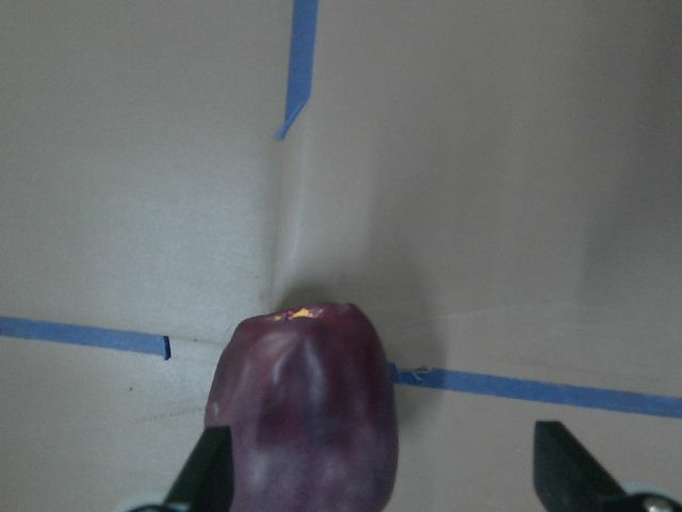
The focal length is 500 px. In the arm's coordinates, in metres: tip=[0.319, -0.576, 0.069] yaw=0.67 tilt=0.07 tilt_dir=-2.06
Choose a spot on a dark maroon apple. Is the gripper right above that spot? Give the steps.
Dark maroon apple: at (302, 389)
Spot straight below the gripper: (379, 390)
Gap right in the picture ≈ -0.028 m
Gap up in the picture ≈ 0.006 m
Picture right, in the arm's axes = (cos(yaw), sin(yaw)) = (cos(0.67), sin(0.67)) = (0.784, 0.621)
Picture up, in the arm's axes = (-sin(yaw), cos(yaw)) = (-0.621, 0.784)
Move = gap right × picture right + gap up × picture up = -0.028 × (0.784, 0.621) + 0.006 × (-0.621, 0.784) = (-0.026, -0.013) m
Goal = tip + move = (0.319, -0.576) + (-0.026, -0.013) = (0.293, -0.589) m
Length of the move = √((-0.026)² + (-0.013)²) = 0.029 m
Lined up (within 0.02 m)? 0.029 ≥ 0.02, so no
